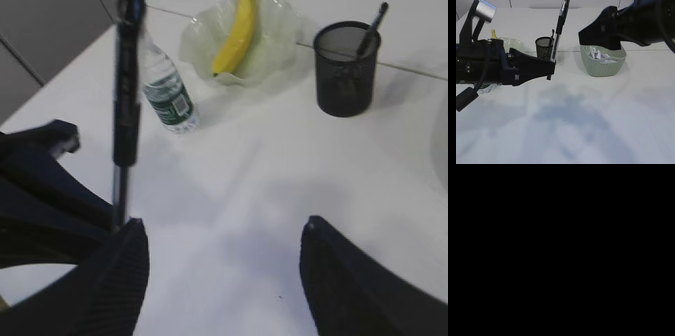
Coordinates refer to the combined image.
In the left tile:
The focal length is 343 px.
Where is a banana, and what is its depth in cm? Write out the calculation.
Location: (238, 36)
Endpoints: (229, 35), (251, 44)
Apparent size = √((251 - 229)² + (44 - 35)²) = 24 px
Real size ≈ 4.3 cm
Distance = focal length · real size / apparent size = 343 · 4.3 / 24 = 61.5 cm
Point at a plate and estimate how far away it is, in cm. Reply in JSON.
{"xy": [280, 49], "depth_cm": 61.9}
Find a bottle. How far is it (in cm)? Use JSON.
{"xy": [169, 98], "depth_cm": 50.5}
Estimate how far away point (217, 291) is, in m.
0.41
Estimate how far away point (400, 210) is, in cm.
41.0
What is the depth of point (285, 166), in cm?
48.5
